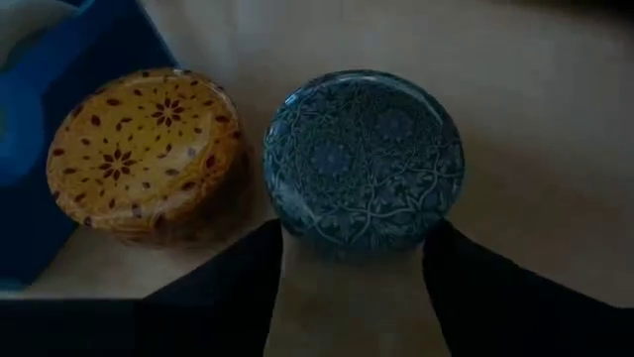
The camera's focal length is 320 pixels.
Prompt: How far is the round patterned tin at (364, 158) away from the yellow patterned pot at (146, 152)? Give it in inches. No need to be exact. Reply in plain English.
Response: About 3 in apart.

Prompt: Could you tell me whether the yellow patterned pot at (146, 152) would fit into a gap 1 in wide?
Response: no

Prompt: Please report the distance between the lens and the yellow patterned pot at (146, 152). Give it in inches. No need to be exact. Reply in plain English.
Response: Roughly 4 in from the viewpoint.

